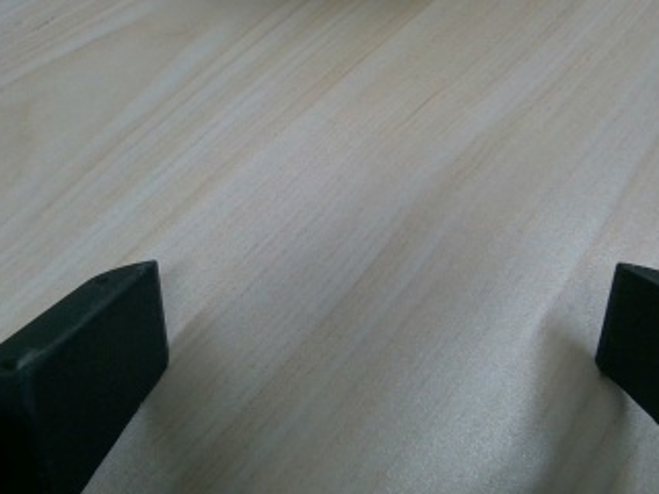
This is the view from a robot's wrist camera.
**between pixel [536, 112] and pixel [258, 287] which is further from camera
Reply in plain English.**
pixel [536, 112]

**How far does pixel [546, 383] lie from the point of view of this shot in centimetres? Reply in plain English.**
It's about 9.5 centimeters away.

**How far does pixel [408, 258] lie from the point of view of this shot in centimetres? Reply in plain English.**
11.0 centimeters.

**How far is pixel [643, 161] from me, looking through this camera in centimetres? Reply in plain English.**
About 12.0 centimeters from the camera.

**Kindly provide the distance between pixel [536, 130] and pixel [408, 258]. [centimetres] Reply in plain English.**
About 5.6 centimeters, straight-line.

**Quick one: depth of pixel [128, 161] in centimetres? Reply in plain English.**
Its depth is about 12.5 centimeters.

